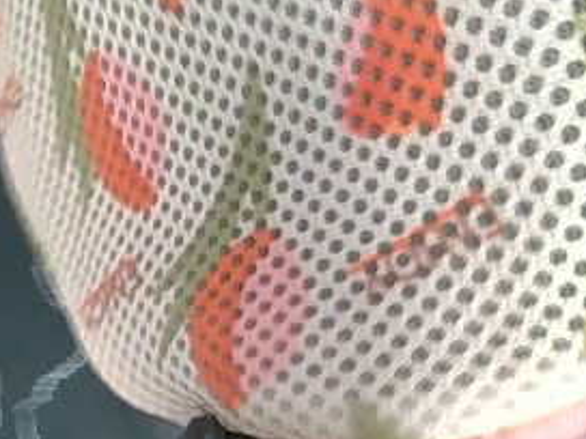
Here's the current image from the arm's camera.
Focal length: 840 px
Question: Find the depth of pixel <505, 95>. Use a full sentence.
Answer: The camera sees pixel <505, 95> at a depth of 10.2 cm.

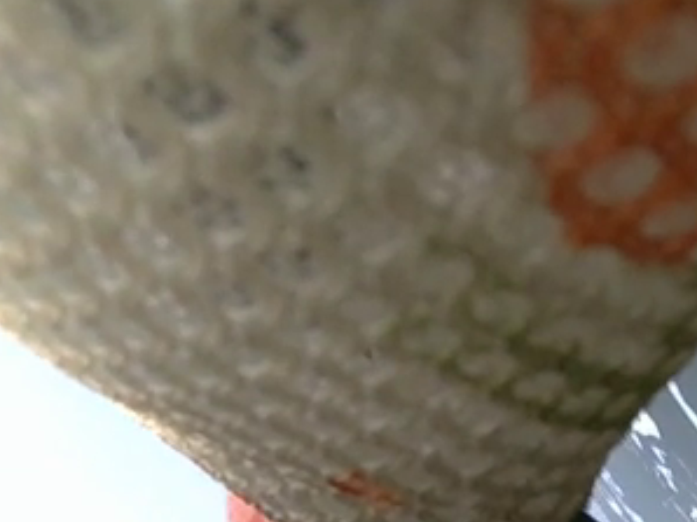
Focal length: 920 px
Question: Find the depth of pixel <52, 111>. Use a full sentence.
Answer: The camera sees pixel <52, 111> at a depth of 5.3 cm.

